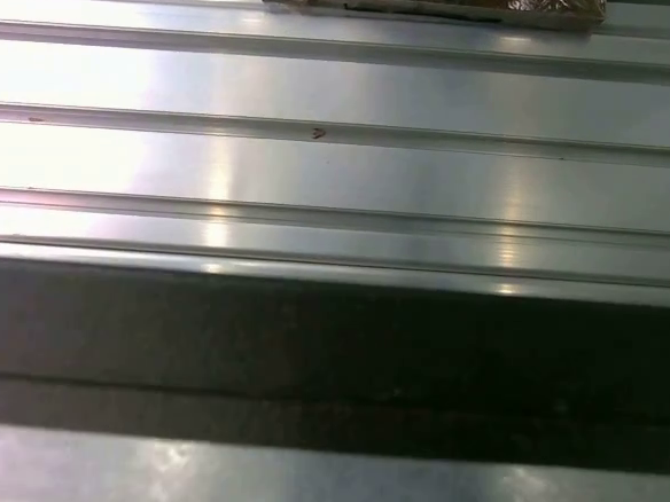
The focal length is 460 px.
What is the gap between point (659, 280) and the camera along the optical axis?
0.659 feet

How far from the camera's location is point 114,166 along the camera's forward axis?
0.210m

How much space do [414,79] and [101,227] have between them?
0.522ft

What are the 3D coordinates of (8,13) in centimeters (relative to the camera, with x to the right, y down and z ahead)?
(-15.6, -11.4, 21.8)

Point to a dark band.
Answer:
(339, 360)

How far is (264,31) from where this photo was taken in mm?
217

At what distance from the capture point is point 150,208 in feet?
0.684

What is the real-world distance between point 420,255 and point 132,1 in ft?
0.600

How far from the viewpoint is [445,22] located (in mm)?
216

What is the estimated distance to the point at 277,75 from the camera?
0.705 feet

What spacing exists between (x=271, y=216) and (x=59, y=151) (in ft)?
0.341

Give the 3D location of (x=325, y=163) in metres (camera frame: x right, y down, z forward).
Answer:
(-0.004, -0.040, 0.211)

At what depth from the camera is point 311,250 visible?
205mm

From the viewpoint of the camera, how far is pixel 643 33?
0.216 metres
